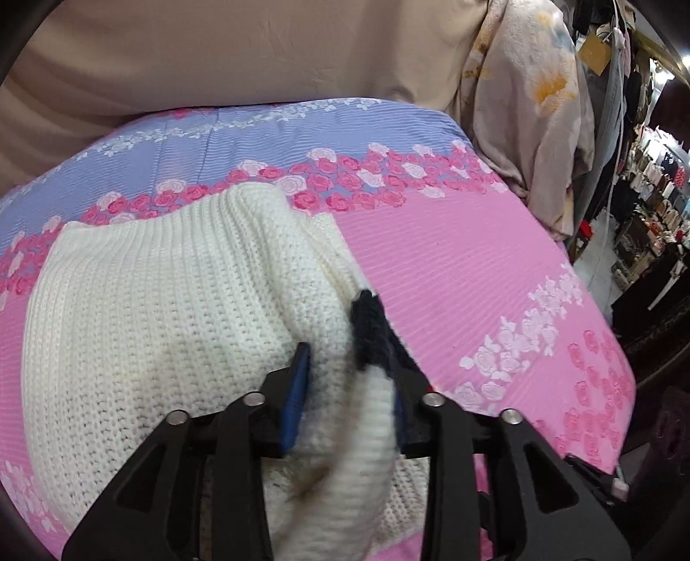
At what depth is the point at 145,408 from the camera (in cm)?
9.3

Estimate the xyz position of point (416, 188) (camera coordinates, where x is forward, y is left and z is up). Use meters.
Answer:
(0.330, -0.097, 0.123)

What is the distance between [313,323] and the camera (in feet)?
0.414

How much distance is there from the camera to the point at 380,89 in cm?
43.0

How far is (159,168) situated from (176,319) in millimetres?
255

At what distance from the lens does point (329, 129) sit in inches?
14.27

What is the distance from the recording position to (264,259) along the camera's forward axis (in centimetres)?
14.7

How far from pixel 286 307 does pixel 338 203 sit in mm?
171

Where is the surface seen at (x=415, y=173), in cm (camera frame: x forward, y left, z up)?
(36.0, -10.6, 16.0)

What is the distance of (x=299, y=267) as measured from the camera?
142mm

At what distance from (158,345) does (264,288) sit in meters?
0.069

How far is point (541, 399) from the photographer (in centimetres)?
17.8

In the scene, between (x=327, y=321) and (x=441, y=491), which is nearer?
(x=441, y=491)

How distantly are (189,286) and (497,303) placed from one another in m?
0.264

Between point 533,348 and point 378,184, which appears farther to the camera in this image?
point 378,184

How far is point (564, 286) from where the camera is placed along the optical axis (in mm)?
290

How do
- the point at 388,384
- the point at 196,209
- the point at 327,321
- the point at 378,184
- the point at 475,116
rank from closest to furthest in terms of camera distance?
the point at 388,384 < the point at 327,321 < the point at 196,209 < the point at 378,184 < the point at 475,116

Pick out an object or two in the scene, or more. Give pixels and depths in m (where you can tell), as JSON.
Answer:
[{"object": "beige curtain", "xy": [215, 52]}, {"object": "pale floral garment", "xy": [530, 108], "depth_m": 0.344}, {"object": "cream knitted sweater", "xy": [142, 310], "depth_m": 0.122}, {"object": "navy cuff", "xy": [366, 328], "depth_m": 0.116}]
